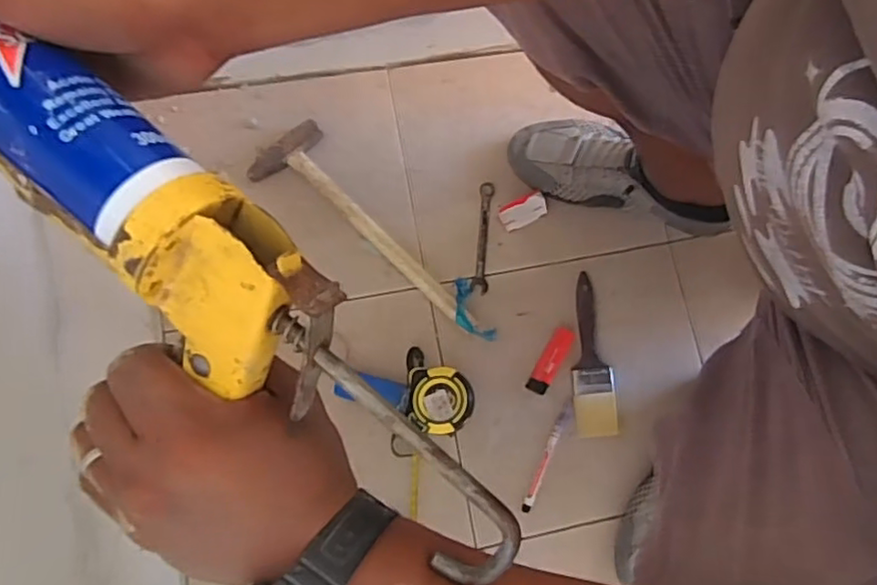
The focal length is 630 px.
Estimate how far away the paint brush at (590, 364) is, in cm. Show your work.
Opposite edges: (581, 270), (598, 437)
Actual size parallel to the image plane ≈ 19.2 cm
Apparent size = √((598 − 581)² + (437 − 270)²) = 168 px
Distance = focal length × actual size / apparent size = 630 × 19.2 / 168 = 72.0 cm
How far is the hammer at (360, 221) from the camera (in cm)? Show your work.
Opposite edges: (251, 163), (496, 335)
Actual size parallel to the image plane ≈ 34.5 cm
Apparent size = √((496 − 251)² + (335 − 163)²) = 299 px
Distance = focal length × actual size / apparent size = 630 × 34.5 / 299 = 72.7 cm
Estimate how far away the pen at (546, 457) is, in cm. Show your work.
Opposite edges: (571, 402), (522, 512)
Actual size parallel to the image plane ≈ 13.5 cm
Apparent size = √((571 − 522)² + (512 − 402)²) = 120 px
Distance = focal length × actual size / apparent size = 630 × 13.5 / 120 = 70.9 cm
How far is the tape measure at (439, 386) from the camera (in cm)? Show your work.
Opposite edges: (419, 348), (419, 428)
Actual size parallel to the image plane ≈ 8.7 cm
Apparent size = 428 − 348 = 80 px
Distance = focal length × actual size / apparent size = 630 × 8.7 / 80 = 68.5 cm
